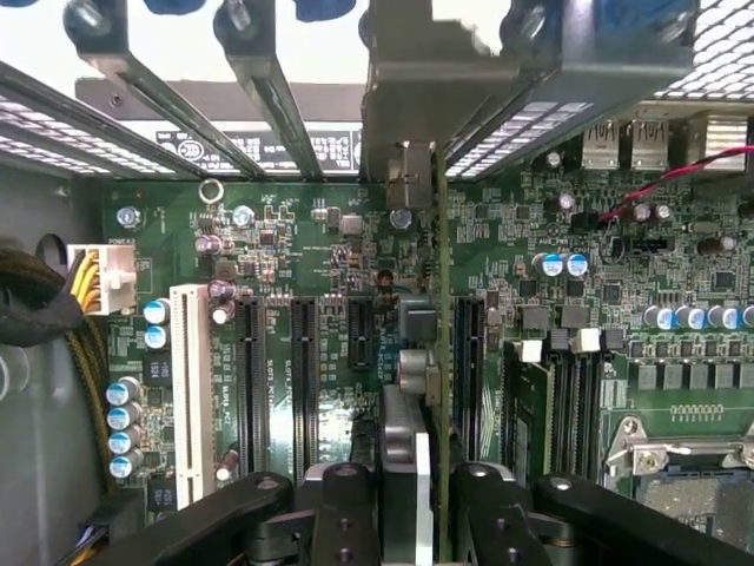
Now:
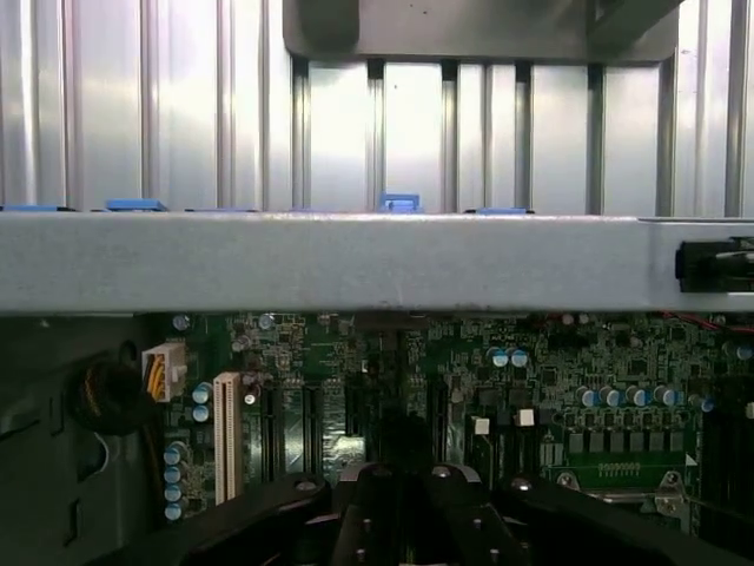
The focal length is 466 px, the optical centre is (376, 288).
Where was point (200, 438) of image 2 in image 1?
[156, 370]
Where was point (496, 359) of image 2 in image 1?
[547, 265]
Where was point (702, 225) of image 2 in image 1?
out of view
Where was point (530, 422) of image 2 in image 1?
[595, 346]
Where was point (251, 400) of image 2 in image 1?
[222, 318]
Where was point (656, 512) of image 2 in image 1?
[743, 466]
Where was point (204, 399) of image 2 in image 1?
[159, 317]
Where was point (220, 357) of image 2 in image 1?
[182, 265]
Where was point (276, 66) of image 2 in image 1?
out of view
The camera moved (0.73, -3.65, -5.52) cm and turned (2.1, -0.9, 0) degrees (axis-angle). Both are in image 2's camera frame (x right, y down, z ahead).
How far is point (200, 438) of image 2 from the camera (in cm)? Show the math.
In image 1: (156, 370)
Lens distortion: small
Without the rotation = (156, 370) rotated by (-2.1, 0.9, 0) degrees = (163, 387)
Parallax in y = 387 - 438 = -51 px
Pixels from centre = 387 - 288 = 99 px
Depth = (focal length * move down - pixels from centre * move ahead) / parallax = (466 * (-3.65) - 99 * (-5.52)) / (-51) = (-1700.9 - (-546.48)) / (-51) = -1154.42 / (-51) = 22.6 cm
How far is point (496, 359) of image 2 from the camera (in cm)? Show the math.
In image 1: (547, 265)
Lens distortion: small
Without the rotation = (547, 265) rotated by (-2.1, 0.9, 0) degrees = (555, 282)
Parallax in y = 282 - 359 = -77 px
Pixels from centre = 282 - 288 = -6 px
Depth = (focal length * move down - pixels from centre * move ahead) / parallax = (466 * (-3.65) - (-6) * (-5.52)) / (-77) = (-1700.9 - 33.12) / (-77) = -1734.02 / (-77) = 22.5 cm
